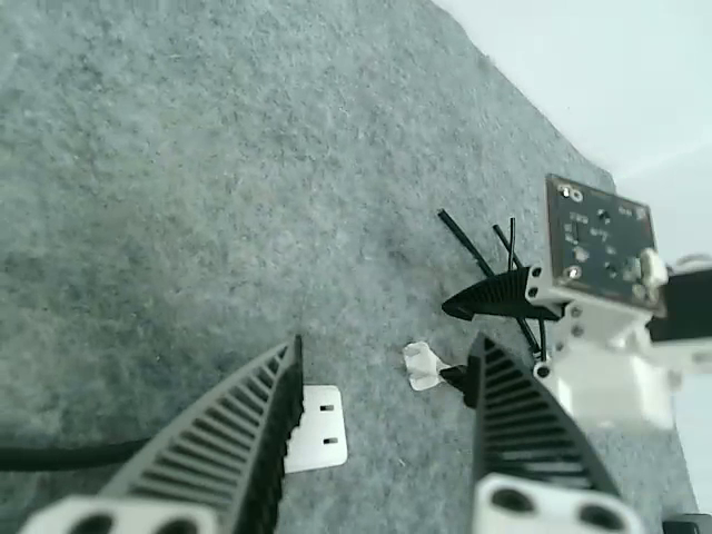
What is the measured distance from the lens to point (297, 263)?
23.5 cm

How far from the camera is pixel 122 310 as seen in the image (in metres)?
0.170

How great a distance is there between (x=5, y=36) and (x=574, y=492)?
21.3 cm

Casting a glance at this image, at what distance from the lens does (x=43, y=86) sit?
6.89 inches

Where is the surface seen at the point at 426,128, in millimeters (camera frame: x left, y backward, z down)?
(-54, -373, -104)

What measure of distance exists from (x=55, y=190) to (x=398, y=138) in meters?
0.224

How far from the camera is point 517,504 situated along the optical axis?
80mm

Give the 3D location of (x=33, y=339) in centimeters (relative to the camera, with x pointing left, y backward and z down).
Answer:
(9.5, -14.9, 2.1)

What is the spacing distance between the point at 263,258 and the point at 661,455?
493mm

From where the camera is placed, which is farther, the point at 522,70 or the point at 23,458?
the point at 522,70

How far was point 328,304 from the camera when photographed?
24.1cm

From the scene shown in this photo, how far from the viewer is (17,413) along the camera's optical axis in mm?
141

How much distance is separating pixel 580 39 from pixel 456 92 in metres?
0.185

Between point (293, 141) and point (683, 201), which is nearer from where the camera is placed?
point (293, 141)

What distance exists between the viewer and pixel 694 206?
64.9cm

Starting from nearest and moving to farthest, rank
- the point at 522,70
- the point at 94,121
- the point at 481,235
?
the point at 94,121
the point at 481,235
the point at 522,70

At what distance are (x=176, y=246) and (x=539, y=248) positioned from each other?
35.2cm

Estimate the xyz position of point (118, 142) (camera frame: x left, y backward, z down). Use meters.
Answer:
(0.088, -0.189, -0.047)

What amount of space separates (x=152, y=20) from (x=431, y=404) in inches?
9.05

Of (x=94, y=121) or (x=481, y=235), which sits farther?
(x=481, y=235)

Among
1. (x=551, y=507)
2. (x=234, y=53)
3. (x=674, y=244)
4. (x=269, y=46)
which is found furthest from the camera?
(x=674, y=244)

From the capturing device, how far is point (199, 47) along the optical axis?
0.234m

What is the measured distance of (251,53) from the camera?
259mm
